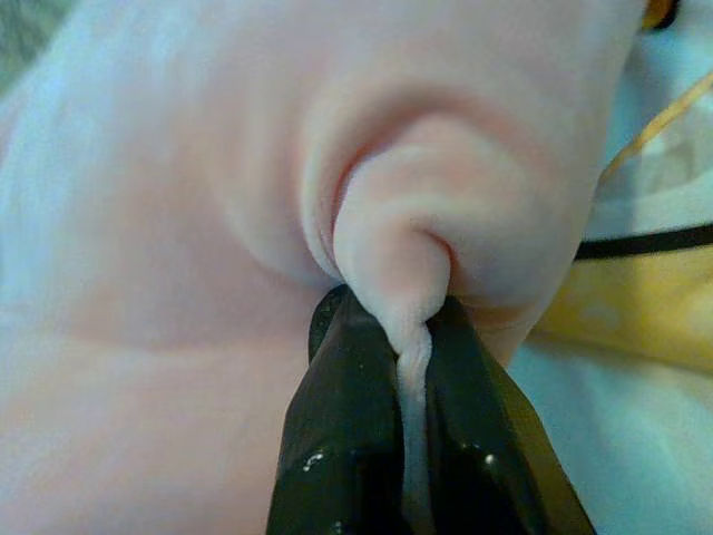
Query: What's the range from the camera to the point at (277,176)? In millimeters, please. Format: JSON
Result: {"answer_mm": 89}
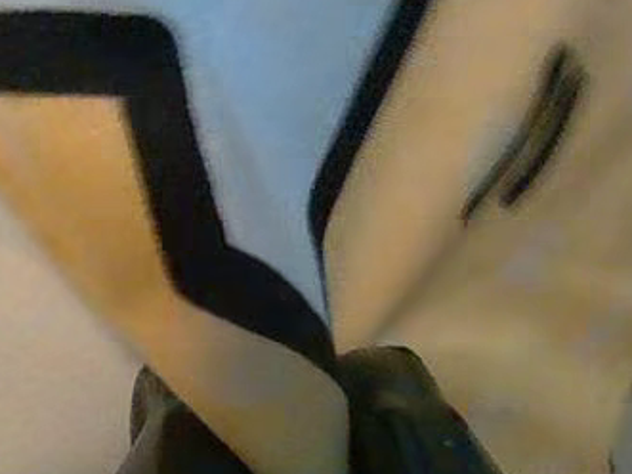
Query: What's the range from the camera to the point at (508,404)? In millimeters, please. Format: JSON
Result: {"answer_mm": 116}
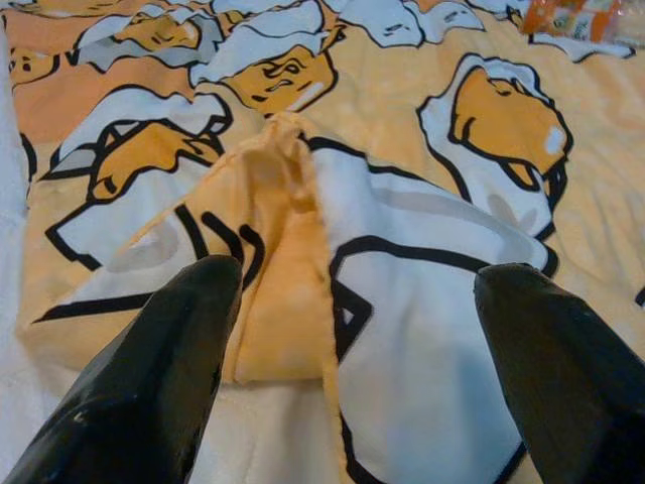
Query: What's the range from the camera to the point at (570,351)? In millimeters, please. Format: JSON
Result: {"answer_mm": 66}
